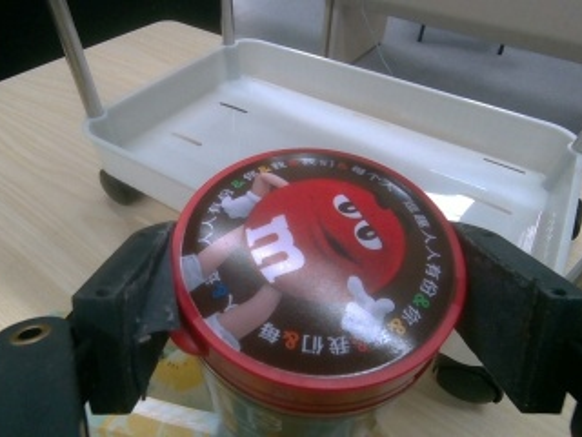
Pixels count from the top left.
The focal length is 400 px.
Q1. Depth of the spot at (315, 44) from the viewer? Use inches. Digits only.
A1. 83.1

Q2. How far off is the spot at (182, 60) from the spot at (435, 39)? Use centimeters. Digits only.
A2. 207.7

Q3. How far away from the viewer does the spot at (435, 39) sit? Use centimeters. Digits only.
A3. 220.4

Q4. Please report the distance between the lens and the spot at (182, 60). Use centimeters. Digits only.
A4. 52.3

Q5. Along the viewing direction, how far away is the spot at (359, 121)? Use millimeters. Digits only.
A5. 363

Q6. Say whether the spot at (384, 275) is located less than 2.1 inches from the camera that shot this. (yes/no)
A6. No.

